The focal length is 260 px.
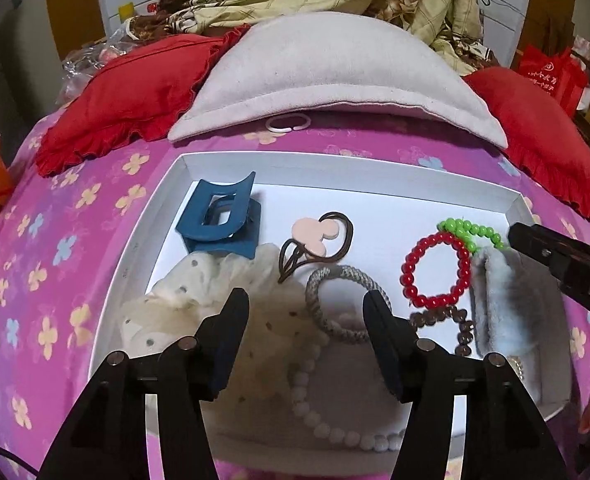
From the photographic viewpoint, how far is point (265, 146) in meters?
0.256

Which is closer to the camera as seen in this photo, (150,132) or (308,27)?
(308,27)

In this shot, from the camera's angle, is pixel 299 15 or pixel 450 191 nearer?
pixel 450 191

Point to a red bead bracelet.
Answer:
(437, 270)

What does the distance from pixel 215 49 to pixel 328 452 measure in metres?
0.405

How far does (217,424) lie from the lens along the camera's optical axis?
0.112 meters

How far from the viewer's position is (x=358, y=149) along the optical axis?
253 millimetres

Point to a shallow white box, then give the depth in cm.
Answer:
[389, 167], 19.5 cm

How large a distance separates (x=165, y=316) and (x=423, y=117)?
319 millimetres

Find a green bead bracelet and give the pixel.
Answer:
(470, 231)

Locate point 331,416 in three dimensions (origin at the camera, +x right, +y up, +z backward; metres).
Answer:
(0.020, -0.103, -0.122)

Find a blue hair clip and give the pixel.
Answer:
[221, 221]

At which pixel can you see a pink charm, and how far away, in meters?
(316,233), 0.186 meters

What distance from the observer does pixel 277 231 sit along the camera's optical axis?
0.642ft

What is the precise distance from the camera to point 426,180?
197mm

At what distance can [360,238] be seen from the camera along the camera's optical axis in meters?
0.191

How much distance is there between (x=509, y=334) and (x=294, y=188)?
0.204 m

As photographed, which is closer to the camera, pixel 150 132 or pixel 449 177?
pixel 449 177

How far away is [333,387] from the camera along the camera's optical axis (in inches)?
5.20

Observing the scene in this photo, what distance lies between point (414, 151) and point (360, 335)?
21.3cm

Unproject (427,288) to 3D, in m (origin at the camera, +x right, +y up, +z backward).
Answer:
(0.096, -0.036, -0.166)

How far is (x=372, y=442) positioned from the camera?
0.359 feet

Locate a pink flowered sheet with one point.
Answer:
[80, 212]
